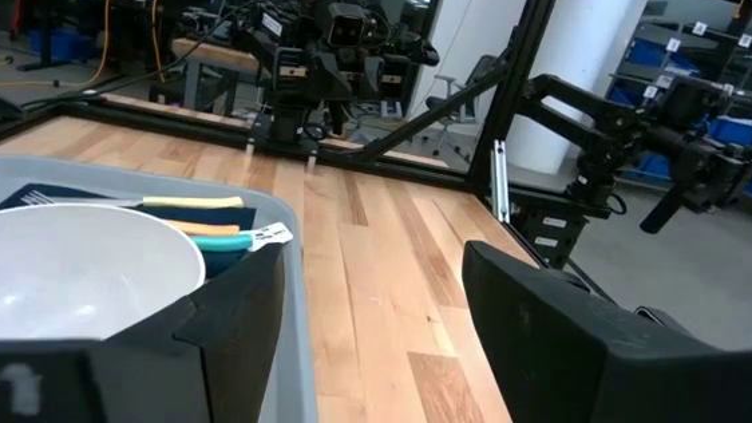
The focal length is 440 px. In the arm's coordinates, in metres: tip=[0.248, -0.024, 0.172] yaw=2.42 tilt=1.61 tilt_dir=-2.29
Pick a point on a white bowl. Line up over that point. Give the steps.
White bowl: at (63, 269)
Spot straight below the gripper: below the picture
Error right in the picture ~ -0.168 m
Error up in the picture ~ 0.156 m
Picture right, in the arm's axes = (cos(yaw), sin(yaw)) = (cos(2.42), sin(2.42)) = (-0.751, 0.661)
Picture up, in the arm's axes = (-sin(yaw), cos(yaw)) = (-0.661, -0.751)
Move = error right * picture right + error up * picture up = -0.168 * (-0.751, 0.661) + 0.156 * (-0.661, -0.751) = (0.023, -0.228) m
New position = tip + move = (0.248, -0.024) + (0.023, -0.228) = (0.271, -0.252) m
Length of the move = sqrt(0.023**2 + (-0.228)**2) = 0.229 m
Lined up to begin with (within 0.02 m)? 0.229 >= 0.02, so no
